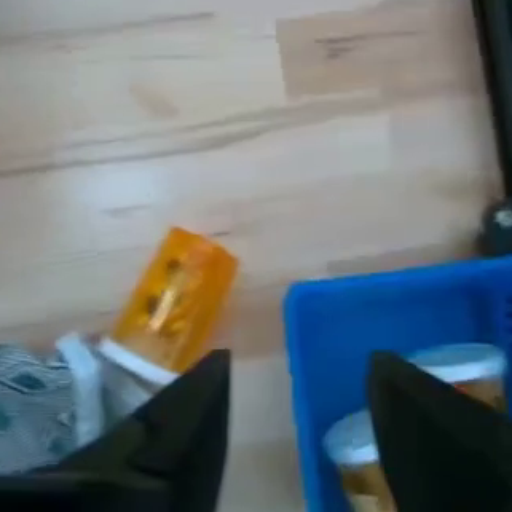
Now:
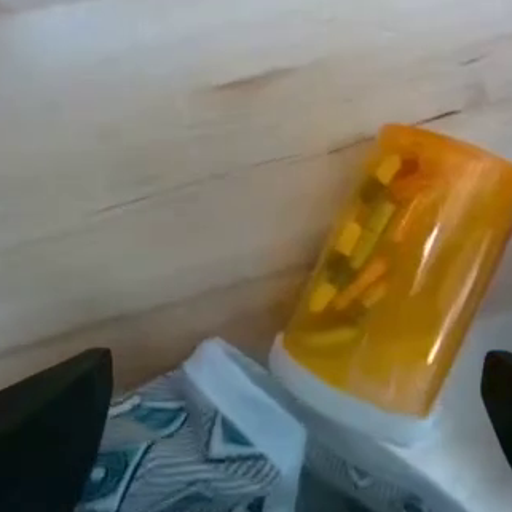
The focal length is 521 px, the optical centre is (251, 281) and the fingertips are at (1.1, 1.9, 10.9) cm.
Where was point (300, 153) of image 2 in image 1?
[142, 246]
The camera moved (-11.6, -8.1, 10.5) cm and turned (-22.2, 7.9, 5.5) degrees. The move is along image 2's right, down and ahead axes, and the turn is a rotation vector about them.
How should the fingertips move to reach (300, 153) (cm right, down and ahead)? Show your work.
Match in image 1: (142, 246)
Lens distortion: small
Corrected for the turn = (142, 246) rotated by (22.2, -7.9, -5.5) degrees = (33, 37)
Parallax in x = 33 - 300 = -267 px
Pixels from centre = 33 - 251 = -218 px
Depth = (focal length * move right - pixels from centre * move ahead) / parallax = (521 * (-11.6) - (-218) * 10.5) / (-267) = (-6043.6 - (-2289)) / (-267) = -3754.6 / (-267) = 14.1 cm
Right of the camera = (x - centre x) * depth / focal length = (300 - 251) * 14.1 / 521 = 1.3 cm
Down from the camera = (y - centre y) * depth / focal length = (153 - 281) * 14.1 / 521 = -3.5 cm
Offset = (right, down, depth) - fingertips = (1.3, -3.5, 14.1) - (1.1, 1.9, 10.9) = (0.2, -5.4, 3.2) cm
Between the fingers? no
